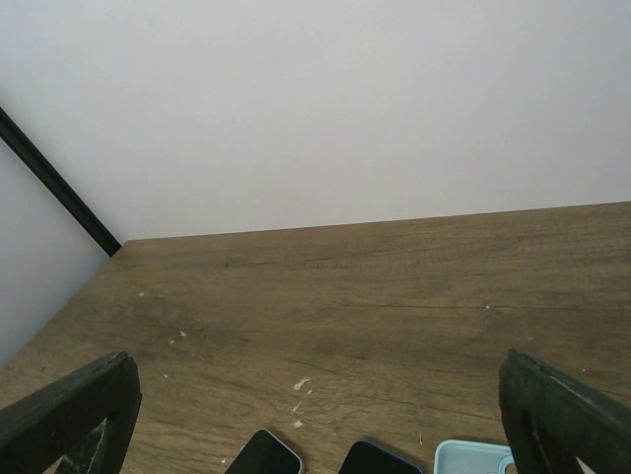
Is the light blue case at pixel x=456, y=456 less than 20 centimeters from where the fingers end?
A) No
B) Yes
A)
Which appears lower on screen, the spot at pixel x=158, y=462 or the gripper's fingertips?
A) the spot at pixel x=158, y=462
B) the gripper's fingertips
A)
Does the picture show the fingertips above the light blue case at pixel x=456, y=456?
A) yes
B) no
A)
